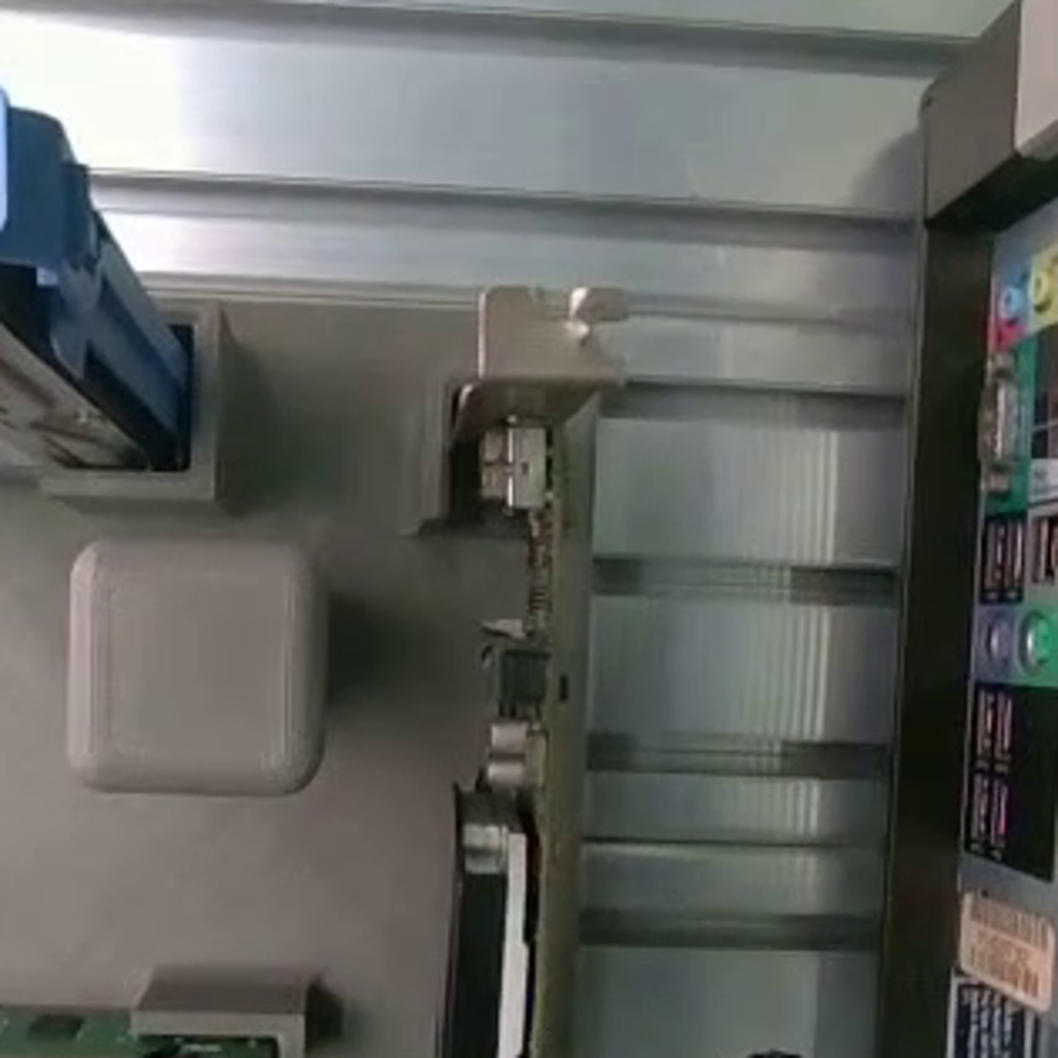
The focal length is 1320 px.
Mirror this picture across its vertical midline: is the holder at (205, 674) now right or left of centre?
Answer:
right
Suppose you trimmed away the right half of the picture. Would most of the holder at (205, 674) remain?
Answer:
yes
